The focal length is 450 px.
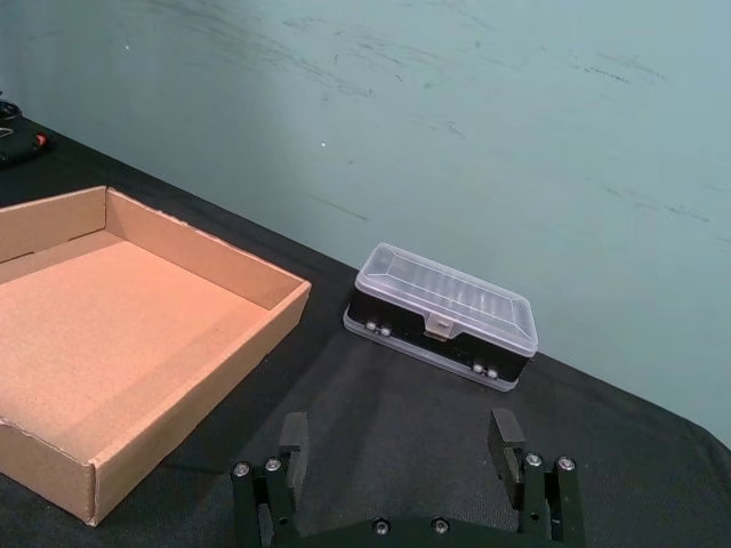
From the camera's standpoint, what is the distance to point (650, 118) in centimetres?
56.3

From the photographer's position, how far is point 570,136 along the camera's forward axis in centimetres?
60.1

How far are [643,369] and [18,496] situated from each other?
0.76m

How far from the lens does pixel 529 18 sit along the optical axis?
569 millimetres

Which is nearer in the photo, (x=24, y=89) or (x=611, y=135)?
(x=611, y=135)

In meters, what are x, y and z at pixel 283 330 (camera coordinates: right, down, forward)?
(-0.060, 0.042, 0.336)

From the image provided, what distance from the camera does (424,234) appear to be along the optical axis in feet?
2.37

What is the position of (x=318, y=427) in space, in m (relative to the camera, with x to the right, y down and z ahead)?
(-0.029, 0.096, 0.282)

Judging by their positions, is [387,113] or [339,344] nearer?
[339,344]

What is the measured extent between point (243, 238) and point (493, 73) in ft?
1.34

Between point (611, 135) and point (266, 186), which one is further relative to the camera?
point (266, 186)

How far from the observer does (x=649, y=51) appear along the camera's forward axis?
53.9 cm

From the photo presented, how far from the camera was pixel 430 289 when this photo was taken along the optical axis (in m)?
0.38

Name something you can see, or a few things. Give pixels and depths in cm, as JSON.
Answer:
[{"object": "box", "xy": [127, 344], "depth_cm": 28.7}]

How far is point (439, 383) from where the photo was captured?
14.21 inches

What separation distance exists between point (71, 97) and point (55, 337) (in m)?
0.81

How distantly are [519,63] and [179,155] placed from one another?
601mm

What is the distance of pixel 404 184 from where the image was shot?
70.4 centimetres
